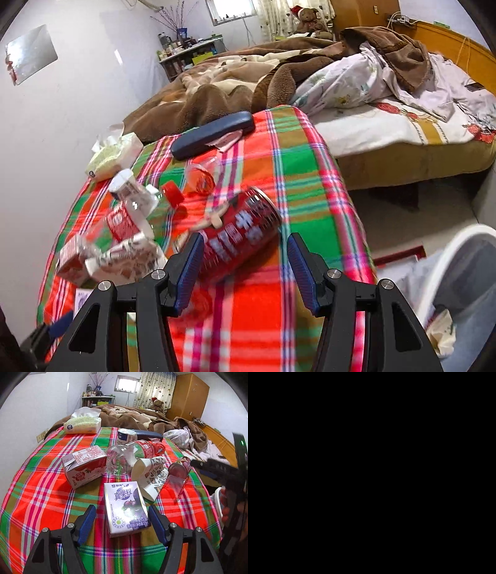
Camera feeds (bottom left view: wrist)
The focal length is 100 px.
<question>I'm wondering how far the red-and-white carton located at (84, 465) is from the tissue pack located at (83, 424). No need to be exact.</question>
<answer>9in</answer>
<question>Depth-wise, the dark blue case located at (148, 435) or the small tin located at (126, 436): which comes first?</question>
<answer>The small tin</answer>
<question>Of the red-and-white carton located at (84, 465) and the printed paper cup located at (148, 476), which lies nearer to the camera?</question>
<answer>The red-and-white carton</answer>
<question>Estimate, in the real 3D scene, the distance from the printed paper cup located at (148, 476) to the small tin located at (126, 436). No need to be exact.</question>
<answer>4in</answer>
